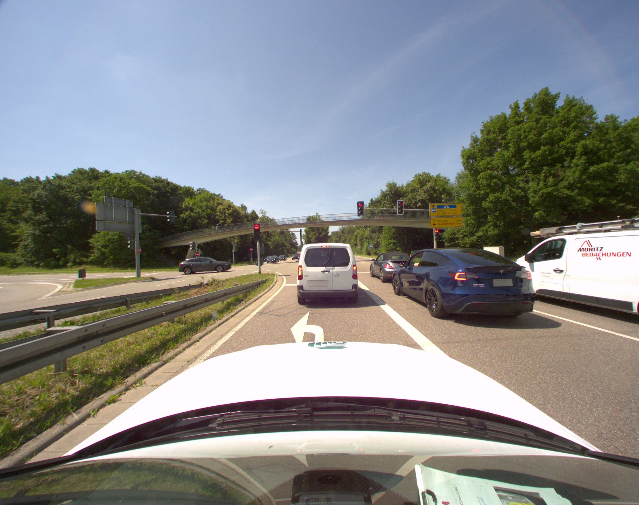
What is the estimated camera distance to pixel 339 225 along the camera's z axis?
123ft

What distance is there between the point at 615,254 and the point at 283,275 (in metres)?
14.7

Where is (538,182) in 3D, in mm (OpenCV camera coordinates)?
(16100, -5057, 17915)

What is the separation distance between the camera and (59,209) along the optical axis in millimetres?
44797

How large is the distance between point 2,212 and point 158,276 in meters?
62.5

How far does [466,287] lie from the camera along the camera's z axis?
4802mm

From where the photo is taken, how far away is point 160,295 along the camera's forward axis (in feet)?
26.2

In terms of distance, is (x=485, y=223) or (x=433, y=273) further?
(x=485, y=223)

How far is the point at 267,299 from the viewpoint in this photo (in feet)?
25.6

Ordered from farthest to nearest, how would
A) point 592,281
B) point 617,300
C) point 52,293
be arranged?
point 52,293
point 592,281
point 617,300

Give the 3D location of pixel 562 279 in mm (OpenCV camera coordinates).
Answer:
(6163, 720, 6163)

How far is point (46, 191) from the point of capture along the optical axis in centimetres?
4482

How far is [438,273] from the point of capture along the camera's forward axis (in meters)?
5.35

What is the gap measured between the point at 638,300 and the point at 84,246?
235ft

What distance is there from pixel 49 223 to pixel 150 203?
1752 cm

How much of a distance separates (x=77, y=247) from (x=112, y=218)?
43357 mm

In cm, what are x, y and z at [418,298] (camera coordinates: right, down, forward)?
(259, 128, 653)

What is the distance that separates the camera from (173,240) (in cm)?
4657

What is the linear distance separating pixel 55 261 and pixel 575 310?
67.8 metres

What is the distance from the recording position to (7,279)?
2788cm

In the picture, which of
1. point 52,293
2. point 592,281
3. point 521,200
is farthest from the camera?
point 521,200

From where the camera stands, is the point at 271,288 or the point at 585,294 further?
the point at 271,288

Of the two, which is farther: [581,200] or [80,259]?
[80,259]
